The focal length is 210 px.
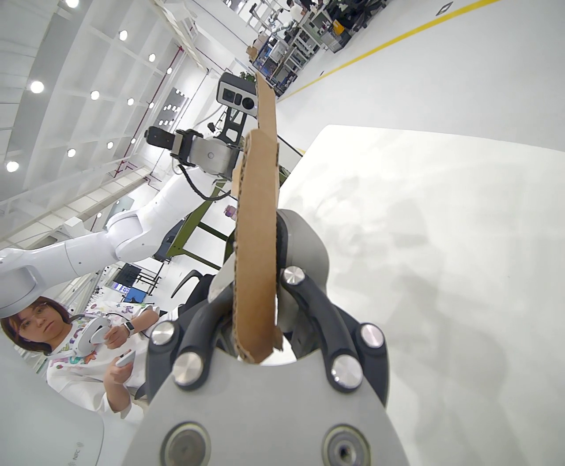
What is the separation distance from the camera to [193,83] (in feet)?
18.706

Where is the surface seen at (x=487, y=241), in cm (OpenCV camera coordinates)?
(18.9, 1.9, 17.6)

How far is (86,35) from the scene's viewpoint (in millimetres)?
3216

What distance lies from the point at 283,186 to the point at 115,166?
22.583 ft

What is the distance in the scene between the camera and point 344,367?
56mm

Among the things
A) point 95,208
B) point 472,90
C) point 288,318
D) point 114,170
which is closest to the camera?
point 288,318

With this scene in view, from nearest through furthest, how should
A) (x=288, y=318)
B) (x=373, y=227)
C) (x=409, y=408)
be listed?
1. (x=288, y=318)
2. (x=409, y=408)
3. (x=373, y=227)

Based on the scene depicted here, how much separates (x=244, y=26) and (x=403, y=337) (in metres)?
5.635

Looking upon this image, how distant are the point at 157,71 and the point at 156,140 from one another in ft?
23.237

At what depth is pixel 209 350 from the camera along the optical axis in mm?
62

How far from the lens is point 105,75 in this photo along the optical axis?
13.379 ft

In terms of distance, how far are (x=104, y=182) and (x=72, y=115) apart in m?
1.979

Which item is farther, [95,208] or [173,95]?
[173,95]

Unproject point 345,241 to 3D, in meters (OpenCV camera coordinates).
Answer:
(0.105, 0.031, 0.329)

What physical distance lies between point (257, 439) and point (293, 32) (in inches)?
184.03

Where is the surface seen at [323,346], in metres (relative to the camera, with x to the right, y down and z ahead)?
(0.014, 0.039, 0.063)

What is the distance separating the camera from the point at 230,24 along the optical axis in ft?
13.048

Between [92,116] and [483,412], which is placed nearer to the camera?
[483,412]

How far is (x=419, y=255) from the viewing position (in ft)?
0.730

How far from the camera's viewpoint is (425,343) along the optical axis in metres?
0.178

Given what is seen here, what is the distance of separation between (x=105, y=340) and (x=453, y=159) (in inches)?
44.27

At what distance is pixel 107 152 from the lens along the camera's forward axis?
5.391m

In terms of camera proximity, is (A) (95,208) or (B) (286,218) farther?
(A) (95,208)
